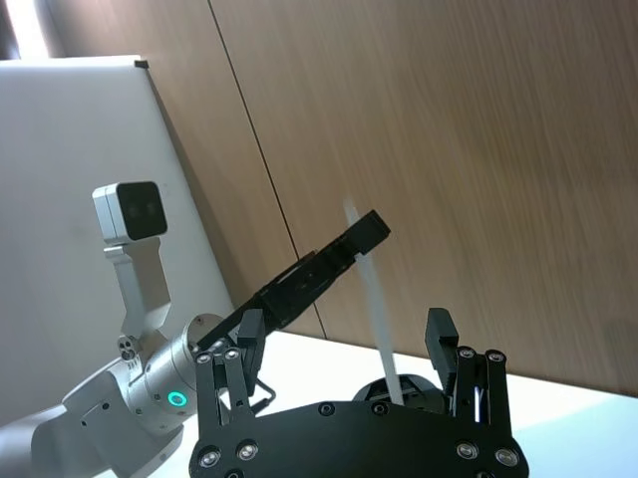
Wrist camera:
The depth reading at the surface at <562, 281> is 0.336 meters.
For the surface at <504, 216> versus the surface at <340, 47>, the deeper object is the surface at <340, 47>.
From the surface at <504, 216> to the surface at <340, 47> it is 0.240 meters.
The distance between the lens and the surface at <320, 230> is 0.558 meters.
